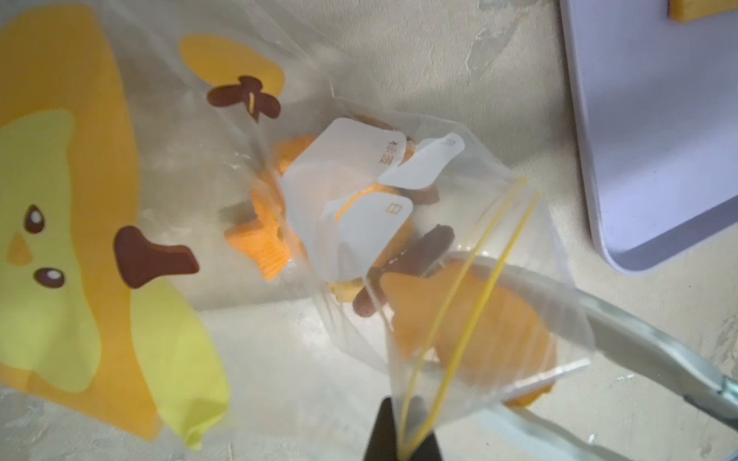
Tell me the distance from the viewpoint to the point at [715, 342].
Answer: 257 mm
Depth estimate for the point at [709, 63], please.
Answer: 188 mm
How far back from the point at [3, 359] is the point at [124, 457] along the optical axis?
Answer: 34 mm
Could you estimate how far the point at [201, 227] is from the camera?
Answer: 167 mm
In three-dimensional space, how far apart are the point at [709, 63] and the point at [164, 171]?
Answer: 282 mm
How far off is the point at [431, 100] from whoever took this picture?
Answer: 169 mm
